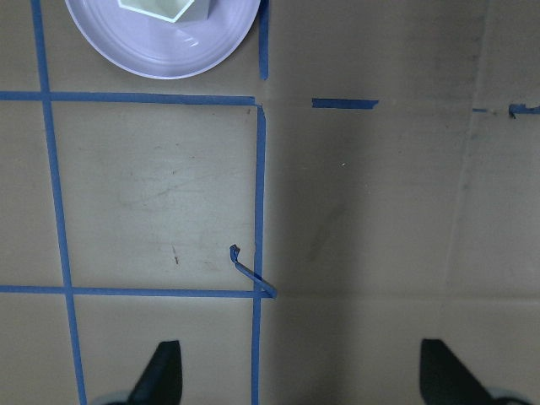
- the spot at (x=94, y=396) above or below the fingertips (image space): below
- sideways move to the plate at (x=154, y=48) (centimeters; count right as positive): -13.7
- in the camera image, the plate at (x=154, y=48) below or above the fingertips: above
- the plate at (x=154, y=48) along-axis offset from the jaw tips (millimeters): 274
